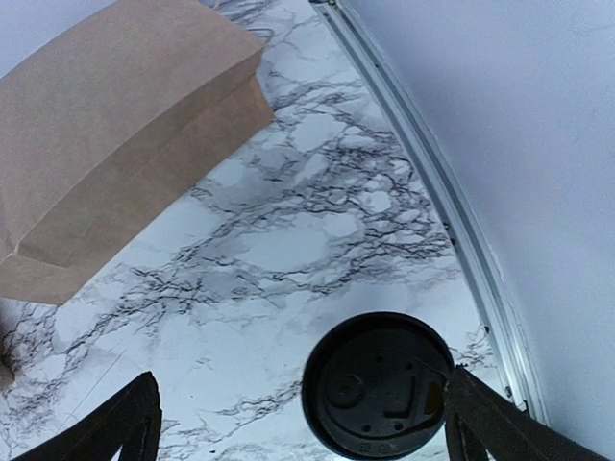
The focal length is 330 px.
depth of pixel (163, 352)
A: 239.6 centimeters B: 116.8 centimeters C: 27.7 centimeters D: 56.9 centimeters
C: 27.7 centimeters

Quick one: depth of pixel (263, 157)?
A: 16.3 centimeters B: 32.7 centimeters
B: 32.7 centimeters

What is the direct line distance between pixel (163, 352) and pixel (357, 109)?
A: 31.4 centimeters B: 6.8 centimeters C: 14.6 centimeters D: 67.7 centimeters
A: 31.4 centimeters

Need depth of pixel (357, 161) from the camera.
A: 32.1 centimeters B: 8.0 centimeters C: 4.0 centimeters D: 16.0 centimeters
A: 32.1 centimeters

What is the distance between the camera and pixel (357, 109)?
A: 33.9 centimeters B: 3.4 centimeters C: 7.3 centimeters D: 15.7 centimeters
A: 33.9 centimeters

